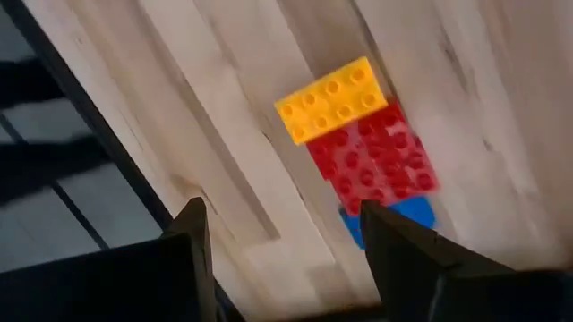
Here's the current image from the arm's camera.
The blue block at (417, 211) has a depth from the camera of 20 cm.
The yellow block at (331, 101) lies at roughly 18 cm from the camera.
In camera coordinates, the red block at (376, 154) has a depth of 19 cm.
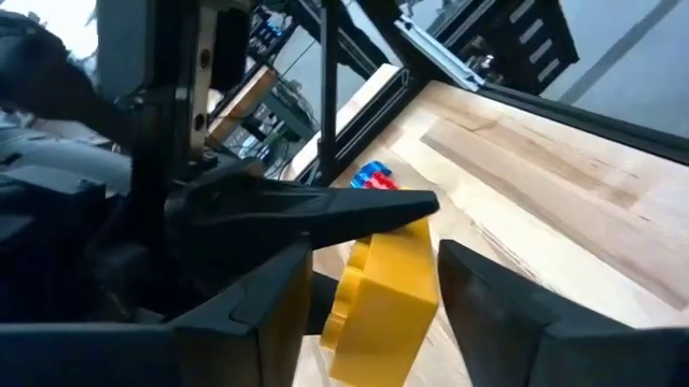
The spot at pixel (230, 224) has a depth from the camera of 12 cm.
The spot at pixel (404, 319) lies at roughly 8 cm from the camera.
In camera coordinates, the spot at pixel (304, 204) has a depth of 12 cm.
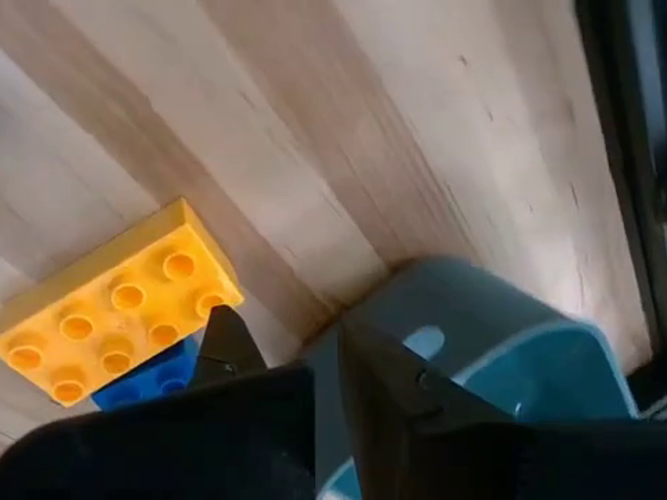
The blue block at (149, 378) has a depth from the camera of 14 cm.
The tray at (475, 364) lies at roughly 12 cm from the camera.
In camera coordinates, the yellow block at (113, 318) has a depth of 12 cm.
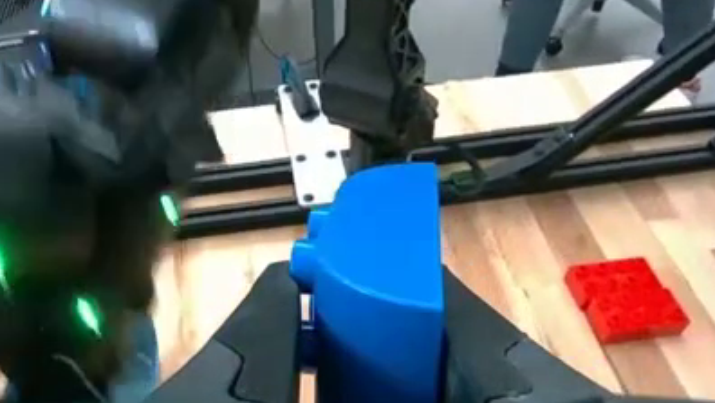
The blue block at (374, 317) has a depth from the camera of 8 cm.
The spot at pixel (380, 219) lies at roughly 10 cm from the camera.
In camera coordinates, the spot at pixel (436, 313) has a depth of 8 cm.
